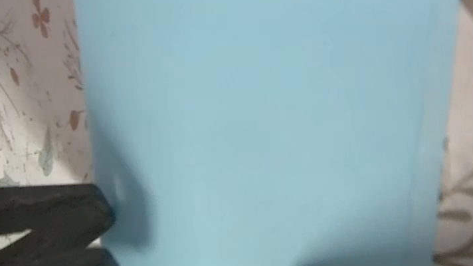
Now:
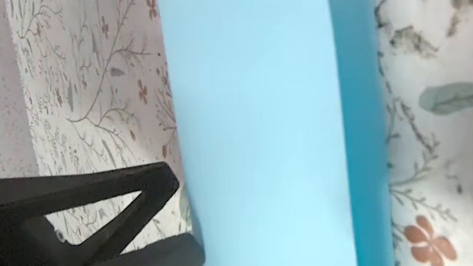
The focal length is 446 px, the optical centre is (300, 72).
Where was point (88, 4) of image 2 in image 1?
out of view
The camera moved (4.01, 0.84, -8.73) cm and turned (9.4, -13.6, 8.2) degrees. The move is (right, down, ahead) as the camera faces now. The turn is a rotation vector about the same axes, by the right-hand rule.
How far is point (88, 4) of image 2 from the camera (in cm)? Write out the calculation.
In image 1: out of view, so can't triangulate
Depth ≈ 31.2 cm
